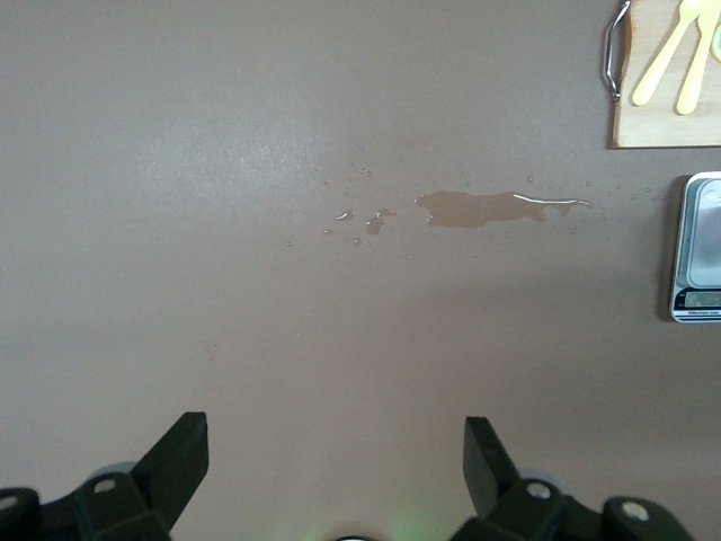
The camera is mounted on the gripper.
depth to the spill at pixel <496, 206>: 595 millimeters
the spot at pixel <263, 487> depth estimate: 695 millimeters
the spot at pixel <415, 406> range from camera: 659 millimeters
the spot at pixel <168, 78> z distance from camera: 570 millimeters
